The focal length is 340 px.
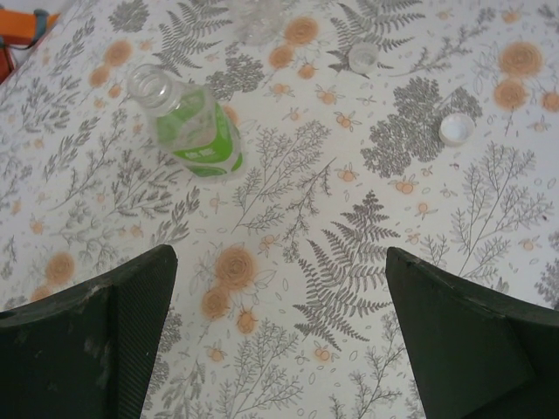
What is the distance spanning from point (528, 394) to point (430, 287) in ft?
0.13

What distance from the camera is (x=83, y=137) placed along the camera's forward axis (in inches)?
17.51

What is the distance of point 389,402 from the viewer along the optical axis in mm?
307

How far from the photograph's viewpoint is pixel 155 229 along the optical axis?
0.39m

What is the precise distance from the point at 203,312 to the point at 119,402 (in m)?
0.27

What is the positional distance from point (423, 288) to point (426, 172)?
0.868ft

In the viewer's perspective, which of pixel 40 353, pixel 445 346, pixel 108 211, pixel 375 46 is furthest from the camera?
pixel 108 211

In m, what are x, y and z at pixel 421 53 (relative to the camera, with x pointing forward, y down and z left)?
(0.373, -0.172, -0.160)

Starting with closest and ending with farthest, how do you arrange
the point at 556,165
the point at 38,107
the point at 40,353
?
the point at 40,353 < the point at 556,165 < the point at 38,107

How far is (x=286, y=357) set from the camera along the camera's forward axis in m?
0.33

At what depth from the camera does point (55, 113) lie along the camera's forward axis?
46.4 cm

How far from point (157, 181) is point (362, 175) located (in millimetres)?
237

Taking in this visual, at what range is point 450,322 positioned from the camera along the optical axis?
0.304ft

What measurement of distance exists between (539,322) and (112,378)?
0.10 meters

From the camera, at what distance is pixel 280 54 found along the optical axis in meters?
0.41

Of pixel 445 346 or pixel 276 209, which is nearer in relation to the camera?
pixel 445 346

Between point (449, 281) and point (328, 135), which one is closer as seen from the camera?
point (449, 281)

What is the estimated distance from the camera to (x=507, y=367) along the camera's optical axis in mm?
70

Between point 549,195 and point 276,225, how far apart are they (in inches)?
10.31

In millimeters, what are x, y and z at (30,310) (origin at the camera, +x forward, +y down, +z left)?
(76, 23, 55)

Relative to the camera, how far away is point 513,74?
0.35 metres

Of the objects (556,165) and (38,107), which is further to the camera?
(38,107)

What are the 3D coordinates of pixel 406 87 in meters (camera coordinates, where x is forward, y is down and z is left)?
(0.368, -0.133, -0.141)
